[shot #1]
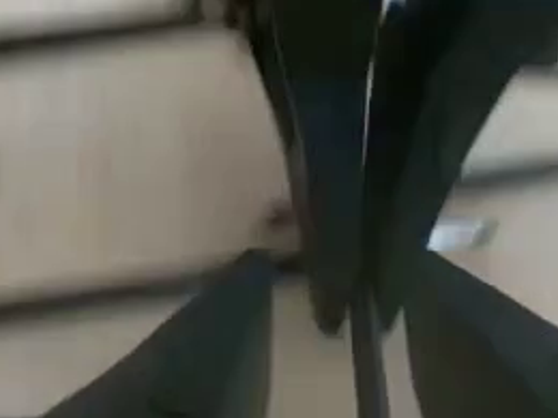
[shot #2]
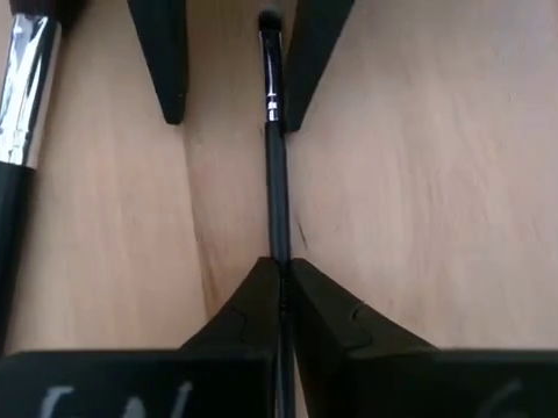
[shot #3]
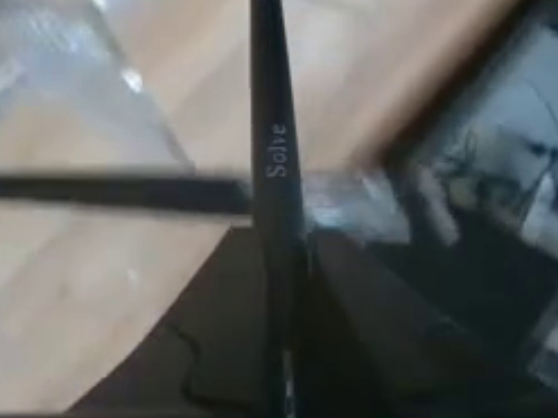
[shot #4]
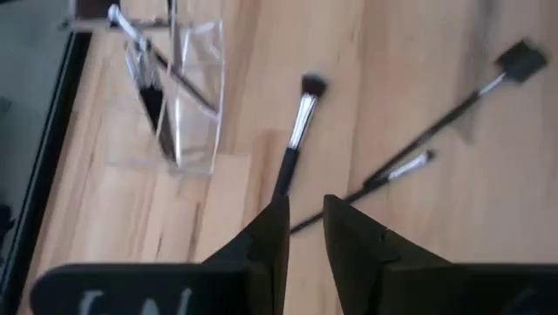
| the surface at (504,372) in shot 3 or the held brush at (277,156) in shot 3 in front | The surface at (504,372) in shot 3 |
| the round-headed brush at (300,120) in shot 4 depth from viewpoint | 0.247 m |
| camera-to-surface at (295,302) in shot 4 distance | 0.224 m |
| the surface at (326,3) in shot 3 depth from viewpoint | 0.305 m |
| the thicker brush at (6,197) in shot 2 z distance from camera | 0.087 m |
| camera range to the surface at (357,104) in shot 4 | 0.239 m |
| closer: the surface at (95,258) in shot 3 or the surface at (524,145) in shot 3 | The surface at (95,258) in shot 3 |
